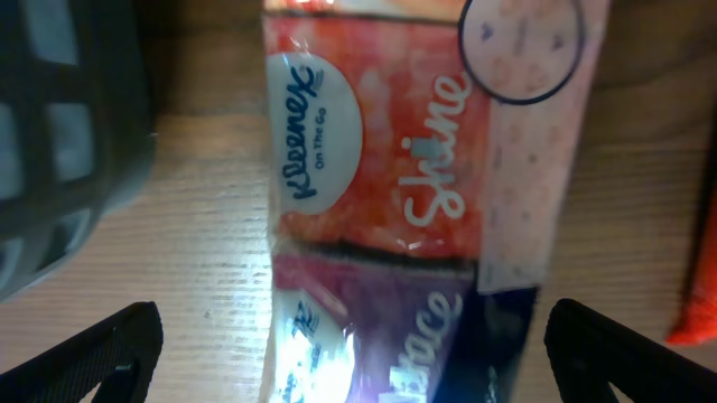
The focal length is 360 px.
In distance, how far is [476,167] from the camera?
77 millimetres

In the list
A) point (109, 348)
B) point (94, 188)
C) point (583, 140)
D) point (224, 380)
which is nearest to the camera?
point (109, 348)

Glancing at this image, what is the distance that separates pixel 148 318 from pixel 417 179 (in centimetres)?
7.5

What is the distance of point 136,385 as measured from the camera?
0.278 feet

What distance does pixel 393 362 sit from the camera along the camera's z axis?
3.38 inches

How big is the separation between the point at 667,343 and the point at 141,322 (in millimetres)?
187

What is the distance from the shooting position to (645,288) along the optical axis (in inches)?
5.51

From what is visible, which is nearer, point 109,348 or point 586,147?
point 109,348

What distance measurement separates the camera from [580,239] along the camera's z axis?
0.14 m

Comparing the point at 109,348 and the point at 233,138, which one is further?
the point at 233,138

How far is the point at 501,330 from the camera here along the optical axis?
3.32 inches

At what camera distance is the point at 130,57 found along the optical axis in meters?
0.13

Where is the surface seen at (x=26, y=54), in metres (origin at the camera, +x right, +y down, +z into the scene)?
(-0.074, -0.033, 0.081)

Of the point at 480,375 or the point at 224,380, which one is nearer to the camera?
the point at 480,375

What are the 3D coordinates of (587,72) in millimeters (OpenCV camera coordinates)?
(49, -27, 76)

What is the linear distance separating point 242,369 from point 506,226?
0.469 feet

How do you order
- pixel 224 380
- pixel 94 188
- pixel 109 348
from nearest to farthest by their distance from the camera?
pixel 109 348 → pixel 94 188 → pixel 224 380

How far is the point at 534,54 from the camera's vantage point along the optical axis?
73 millimetres

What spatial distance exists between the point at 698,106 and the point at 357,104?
12.7 cm

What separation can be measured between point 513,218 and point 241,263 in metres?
0.12

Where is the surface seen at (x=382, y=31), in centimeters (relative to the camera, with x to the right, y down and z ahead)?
(0.6, -3.4, 7.4)

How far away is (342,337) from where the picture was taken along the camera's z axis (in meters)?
0.09

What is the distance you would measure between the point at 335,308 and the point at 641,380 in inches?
2.37
